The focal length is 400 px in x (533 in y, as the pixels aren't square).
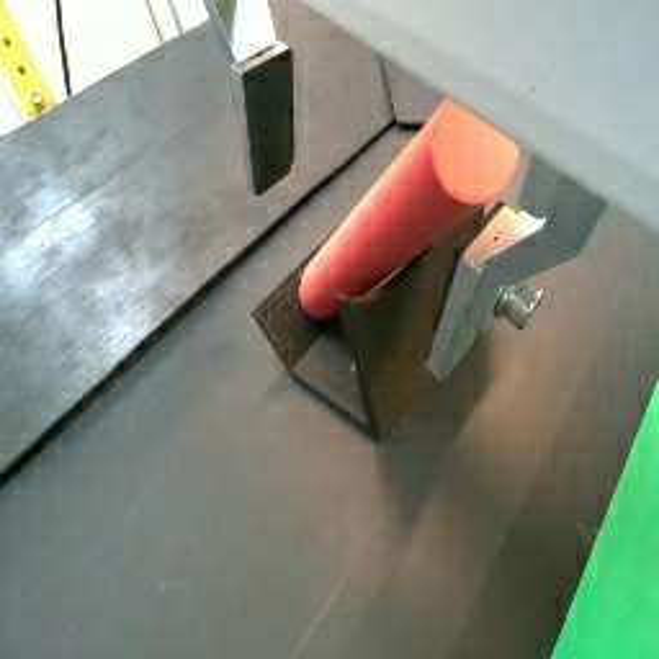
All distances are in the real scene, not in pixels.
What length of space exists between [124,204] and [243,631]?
0.313 metres

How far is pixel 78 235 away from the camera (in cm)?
36.1

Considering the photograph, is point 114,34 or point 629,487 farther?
point 114,34

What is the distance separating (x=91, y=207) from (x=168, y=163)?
79 millimetres

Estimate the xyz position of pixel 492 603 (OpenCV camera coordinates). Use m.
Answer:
(0.069, 0.082, 0.161)

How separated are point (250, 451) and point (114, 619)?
96mm

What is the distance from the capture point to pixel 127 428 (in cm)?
30.3

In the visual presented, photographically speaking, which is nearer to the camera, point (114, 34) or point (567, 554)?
point (567, 554)

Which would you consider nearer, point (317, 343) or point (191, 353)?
point (317, 343)

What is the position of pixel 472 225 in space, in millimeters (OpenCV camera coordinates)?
(90, -48, 241)

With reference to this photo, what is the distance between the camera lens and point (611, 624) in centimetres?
10.5

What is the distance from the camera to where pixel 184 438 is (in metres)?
0.275

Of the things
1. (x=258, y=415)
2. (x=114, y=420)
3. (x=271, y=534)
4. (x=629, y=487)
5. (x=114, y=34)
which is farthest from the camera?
(x=114, y=34)

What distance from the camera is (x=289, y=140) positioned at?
0.155m

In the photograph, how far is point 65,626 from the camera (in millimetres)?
214

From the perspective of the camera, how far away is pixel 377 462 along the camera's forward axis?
218mm

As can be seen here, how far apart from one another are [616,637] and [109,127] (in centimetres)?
46.0

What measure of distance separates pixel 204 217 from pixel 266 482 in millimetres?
239

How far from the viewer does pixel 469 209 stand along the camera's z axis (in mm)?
157

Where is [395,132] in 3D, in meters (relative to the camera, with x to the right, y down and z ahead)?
(0.089, -0.183, 0.491)

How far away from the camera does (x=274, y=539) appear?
0.685 feet

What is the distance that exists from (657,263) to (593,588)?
0.658ft

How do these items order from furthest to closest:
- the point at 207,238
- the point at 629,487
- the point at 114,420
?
1. the point at 207,238
2. the point at 114,420
3. the point at 629,487
